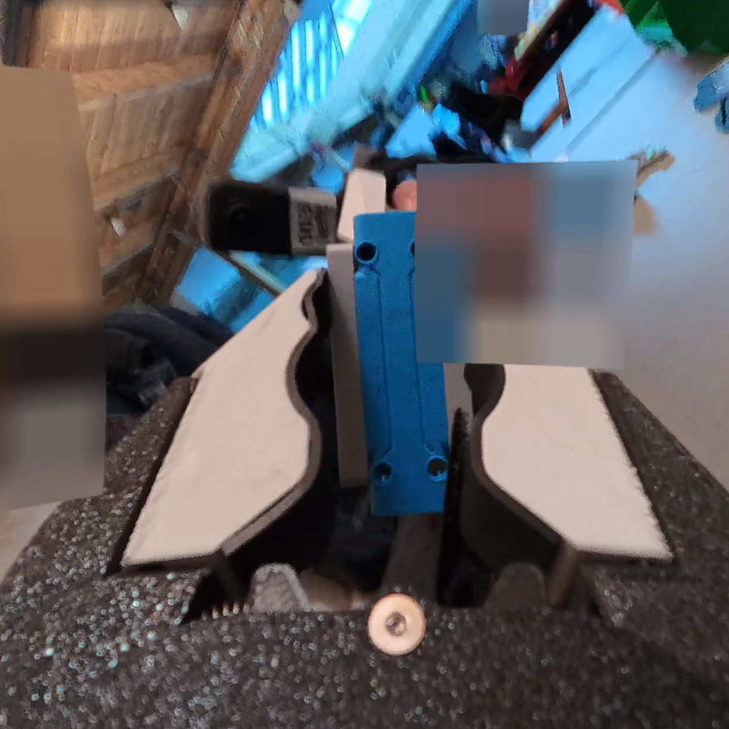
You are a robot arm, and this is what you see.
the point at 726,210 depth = 10.5 inches
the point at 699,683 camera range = 1.9 inches
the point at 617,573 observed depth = 2.4 inches
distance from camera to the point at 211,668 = 2.1 inches
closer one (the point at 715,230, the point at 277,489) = the point at 277,489
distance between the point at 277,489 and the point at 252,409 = 0.7 inches
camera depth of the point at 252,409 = 3.5 inches
